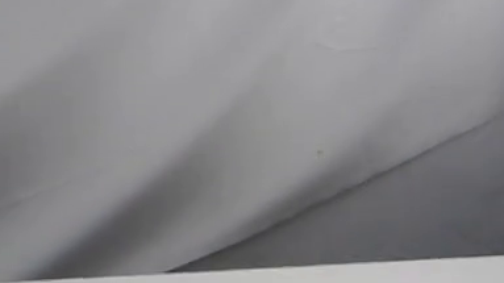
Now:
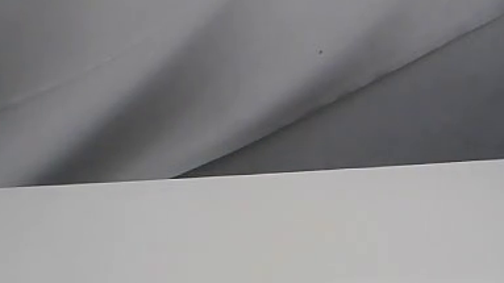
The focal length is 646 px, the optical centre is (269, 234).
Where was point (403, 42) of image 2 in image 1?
[397, 144]
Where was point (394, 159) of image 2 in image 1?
[391, 254]
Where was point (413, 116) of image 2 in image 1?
[409, 212]
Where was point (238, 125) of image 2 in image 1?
[239, 220]
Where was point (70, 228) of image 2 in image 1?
out of view
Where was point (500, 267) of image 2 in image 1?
out of view
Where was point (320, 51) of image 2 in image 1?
[318, 152]
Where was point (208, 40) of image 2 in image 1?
[211, 140]
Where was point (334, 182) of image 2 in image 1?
[332, 277]
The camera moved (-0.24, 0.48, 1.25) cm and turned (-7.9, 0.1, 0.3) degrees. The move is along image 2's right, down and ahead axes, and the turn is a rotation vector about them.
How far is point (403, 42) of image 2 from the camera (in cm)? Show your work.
Match in image 1: (397, 144)
Lens distortion: small
Corrected for the turn = (397, 144) rotated by (7.9, -0.1, -0.3) degrees = (399, 50)
Disparity in y = 50 - 42 = 8 px, too small to triangulate
Depth ~ 92.1 cm
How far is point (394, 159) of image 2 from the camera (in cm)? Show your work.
Match in image 1: (391, 254)
Lens distortion: small
Corrected for the turn = (391, 254) rotated by (7.9, -0.1, -0.3) degrees = (390, 164)
Disparity in y = 164 - 159 = 5 px, too small to triangulate
Depth ~ 100.8 cm
